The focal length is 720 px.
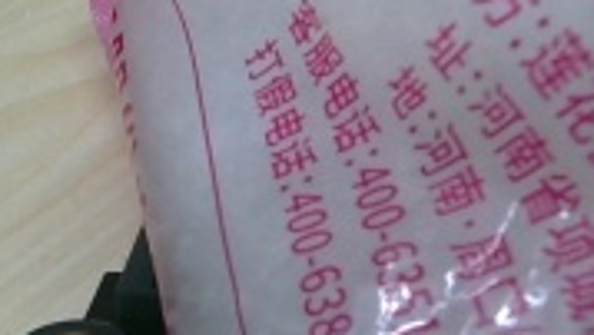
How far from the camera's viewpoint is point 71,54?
16.7 cm

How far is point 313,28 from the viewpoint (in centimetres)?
8.4

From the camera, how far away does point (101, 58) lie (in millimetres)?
166

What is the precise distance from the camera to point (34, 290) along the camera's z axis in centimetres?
13.4

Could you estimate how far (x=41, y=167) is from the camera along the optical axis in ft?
0.492

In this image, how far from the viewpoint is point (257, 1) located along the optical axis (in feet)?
0.292

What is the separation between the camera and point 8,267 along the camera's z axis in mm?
137

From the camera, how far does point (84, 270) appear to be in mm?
136

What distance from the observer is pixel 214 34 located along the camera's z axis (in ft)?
0.299
